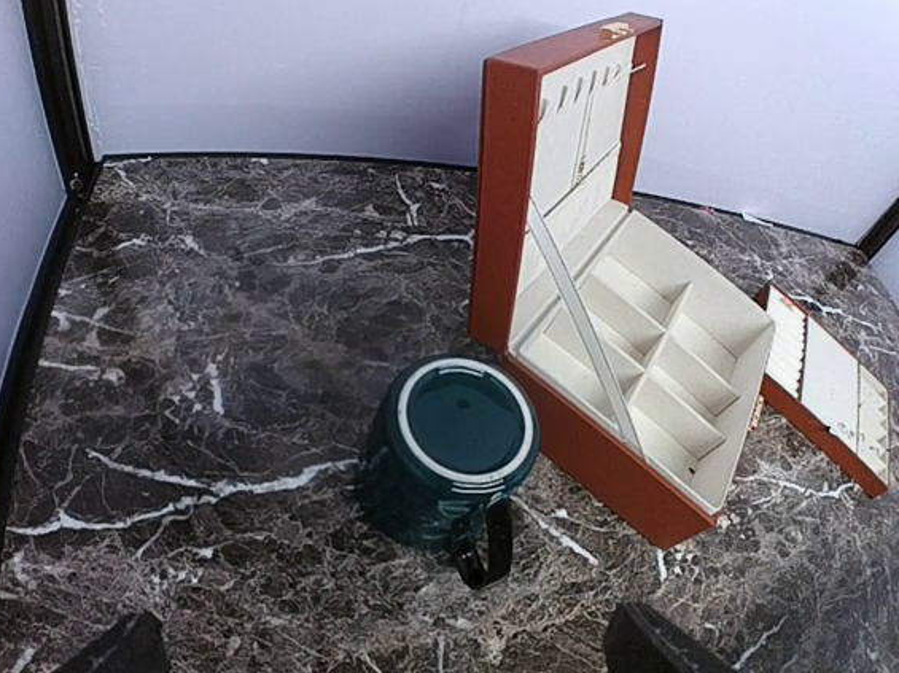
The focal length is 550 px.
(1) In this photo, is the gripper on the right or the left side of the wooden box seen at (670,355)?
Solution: left
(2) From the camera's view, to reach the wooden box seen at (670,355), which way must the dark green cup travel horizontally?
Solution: right
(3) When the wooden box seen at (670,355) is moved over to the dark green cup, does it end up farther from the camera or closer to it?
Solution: closer
